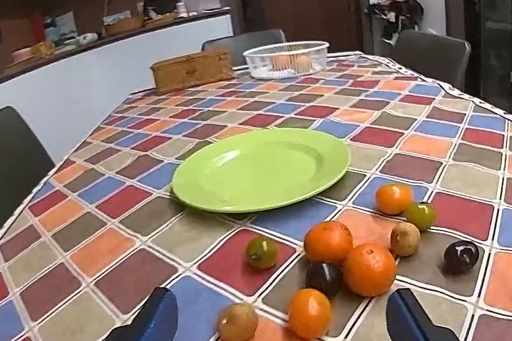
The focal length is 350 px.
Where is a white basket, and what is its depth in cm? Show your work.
Pixel: (287, 60)
Endpoints: (246, 65), (327, 55)
Size in the image = √((327 − 246)² + (65 − 55)²) = 82 px
Physical size ≈ 23.5 cm
Distance = focal length × physical size ÷ size in the image = 350 × 23.5 ÷ 82 = 100.3 cm
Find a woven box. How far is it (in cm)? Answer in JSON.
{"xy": [193, 69], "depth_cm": 100.6}
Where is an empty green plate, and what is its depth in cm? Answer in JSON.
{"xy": [261, 169], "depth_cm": 44.1}
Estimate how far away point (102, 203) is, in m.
0.44
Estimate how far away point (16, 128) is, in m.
0.94
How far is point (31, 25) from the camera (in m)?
1.66
